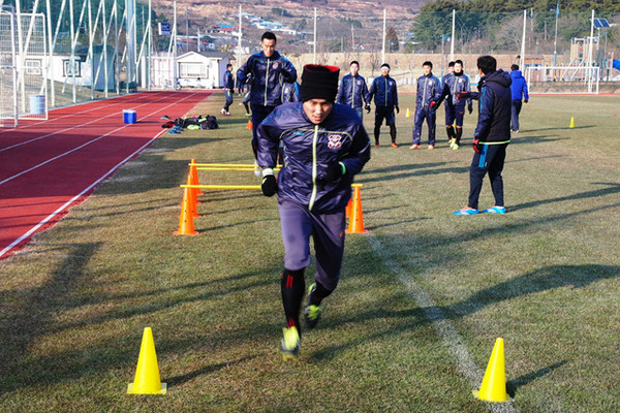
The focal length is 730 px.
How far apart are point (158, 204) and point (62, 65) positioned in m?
36.4

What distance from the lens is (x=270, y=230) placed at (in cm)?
941

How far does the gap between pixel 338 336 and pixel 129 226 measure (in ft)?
16.2

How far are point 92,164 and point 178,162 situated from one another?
1954 millimetres

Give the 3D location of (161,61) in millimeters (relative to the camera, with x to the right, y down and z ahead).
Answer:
(-15604, -15278, 76375)

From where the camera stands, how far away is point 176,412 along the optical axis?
166 inches

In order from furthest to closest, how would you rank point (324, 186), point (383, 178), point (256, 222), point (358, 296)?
point (383, 178) > point (256, 222) > point (358, 296) > point (324, 186)

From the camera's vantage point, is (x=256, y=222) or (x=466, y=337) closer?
(x=466, y=337)

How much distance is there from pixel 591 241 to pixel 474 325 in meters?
3.88

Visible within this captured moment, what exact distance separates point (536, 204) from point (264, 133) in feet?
24.1

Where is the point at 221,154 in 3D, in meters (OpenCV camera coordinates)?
(-2.25, -1.33, 18.52)

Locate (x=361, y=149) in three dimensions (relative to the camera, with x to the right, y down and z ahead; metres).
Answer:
(0.38, -0.42, 5.33)

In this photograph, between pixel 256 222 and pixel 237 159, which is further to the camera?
pixel 237 159

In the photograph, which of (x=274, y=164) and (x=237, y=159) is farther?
(x=237, y=159)

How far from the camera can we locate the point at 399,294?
660cm

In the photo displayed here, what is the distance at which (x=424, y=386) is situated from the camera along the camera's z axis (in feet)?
15.1

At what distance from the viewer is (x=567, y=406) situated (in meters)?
4.34

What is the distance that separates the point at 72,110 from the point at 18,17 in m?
9.66

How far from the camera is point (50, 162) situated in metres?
16.9

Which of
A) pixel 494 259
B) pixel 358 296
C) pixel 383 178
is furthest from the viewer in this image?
pixel 383 178

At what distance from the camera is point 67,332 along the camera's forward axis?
5.55 meters

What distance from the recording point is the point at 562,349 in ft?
17.3

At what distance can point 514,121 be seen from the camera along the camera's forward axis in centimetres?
2475
